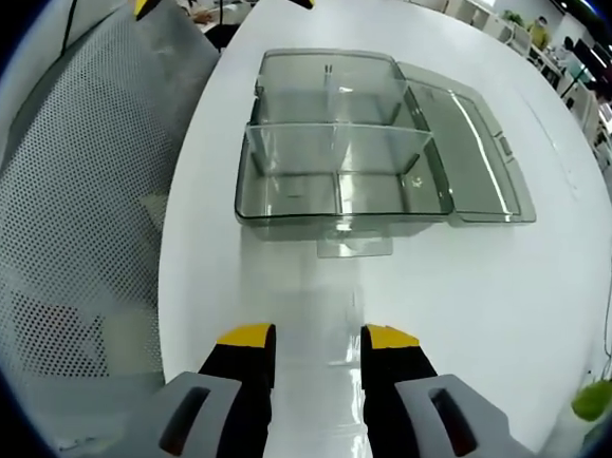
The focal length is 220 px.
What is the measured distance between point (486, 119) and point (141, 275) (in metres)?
0.356

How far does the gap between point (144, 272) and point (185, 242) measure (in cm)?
5.2

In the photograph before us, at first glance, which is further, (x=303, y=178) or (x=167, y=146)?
(x=167, y=146)

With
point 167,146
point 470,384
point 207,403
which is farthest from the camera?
point 167,146

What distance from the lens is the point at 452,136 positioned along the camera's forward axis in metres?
0.144

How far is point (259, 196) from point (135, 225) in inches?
4.53

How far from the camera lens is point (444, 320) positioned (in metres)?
0.127

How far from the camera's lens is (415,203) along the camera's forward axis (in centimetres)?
14.0

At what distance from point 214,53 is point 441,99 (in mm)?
298

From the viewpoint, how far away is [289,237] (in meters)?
0.141

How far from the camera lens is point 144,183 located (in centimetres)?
16.5

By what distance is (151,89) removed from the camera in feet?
0.533

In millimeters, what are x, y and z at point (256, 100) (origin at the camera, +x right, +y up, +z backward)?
(-34, 86, -130)

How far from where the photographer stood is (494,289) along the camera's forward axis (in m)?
0.131

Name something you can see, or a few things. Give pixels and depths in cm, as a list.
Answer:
- near-edge box (297,198): 15.4 cm

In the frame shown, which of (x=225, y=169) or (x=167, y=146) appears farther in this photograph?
(x=167, y=146)

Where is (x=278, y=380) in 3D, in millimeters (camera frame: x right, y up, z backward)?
(-19, -97, -119)

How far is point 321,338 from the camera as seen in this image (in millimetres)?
128
